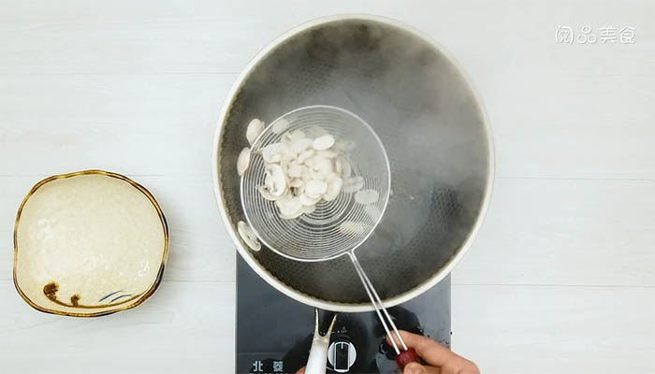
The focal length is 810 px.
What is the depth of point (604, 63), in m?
1.001
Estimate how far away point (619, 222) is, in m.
0.998
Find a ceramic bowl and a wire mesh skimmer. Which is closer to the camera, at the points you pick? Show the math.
Ceramic bowl: pixel (89, 245), depth: about 98.1 cm
Wire mesh skimmer: pixel (327, 216), depth: about 86.9 cm
Depths: 86.9 < 98.1
Answer: wire mesh skimmer
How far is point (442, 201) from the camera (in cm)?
85.3
